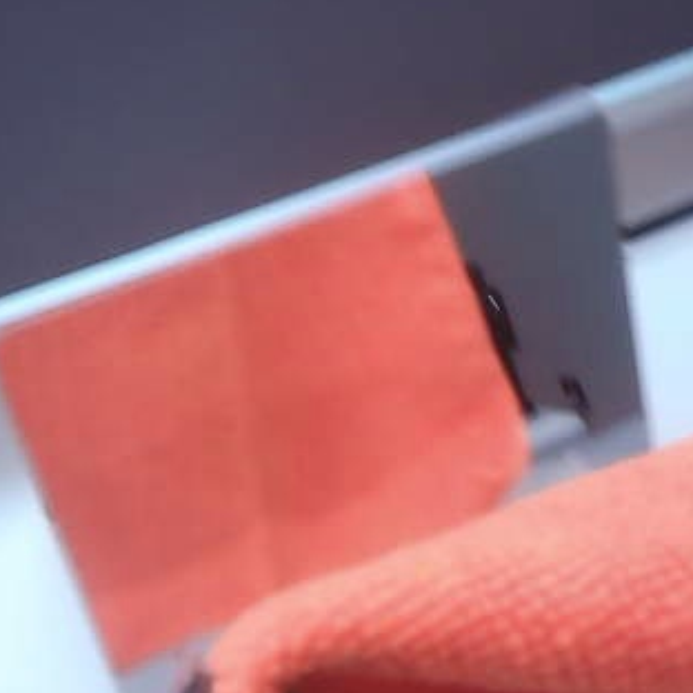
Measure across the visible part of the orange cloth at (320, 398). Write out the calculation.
Actual size: about 13.2 cm
Opposite edges: (50, 504), (487, 334)
Size in the image = sqrt((487 - 50)^2 + (504 - 334)^2) = 469 px
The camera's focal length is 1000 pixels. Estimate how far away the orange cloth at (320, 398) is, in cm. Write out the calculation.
Distance = focal length * actual size / size in the image = 1000 * 13.2 / 469 = 28.1 cm
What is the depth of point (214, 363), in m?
0.265
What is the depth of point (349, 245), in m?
0.274
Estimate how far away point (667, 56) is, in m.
0.723
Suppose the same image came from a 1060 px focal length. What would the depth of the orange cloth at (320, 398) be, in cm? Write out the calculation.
Distance = focal length * actual size / size in the image = 1060 * 13.2 / 469 = 29.8 cm
